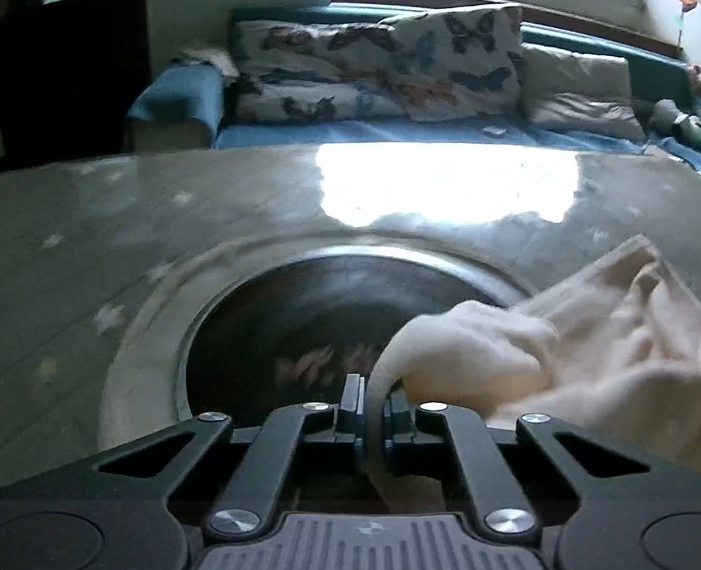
Is it more than 300 cm from the camera to the surface at (x=422, y=25)?
Answer:
No.
What's the z-distance of the surface at (x=21, y=407) from the camera? Give it in cm. Just the number.
Answer:
23
For this image, determine the depth of the surface at (x=530, y=230). Give it in cm. Just the number.
Answer:
40
Verify: the surface at (x=320, y=13) has smaller depth from the camera than the surface at (x=688, y=57).
Answer:
Yes.
Find the distance between the surface at (x=77, y=476) and the camera. Give it in cm. Just the number.
Answer:
7
Please report the distance between the lens and the surface at (x=621, y=164). Give it in cm. Just the number.
Answer:
54
Give the 3D distance separating the surface at (x=621, y=164) and the surface at (x=21, y=407). Give it in cm. Just the number.
Answer:
68
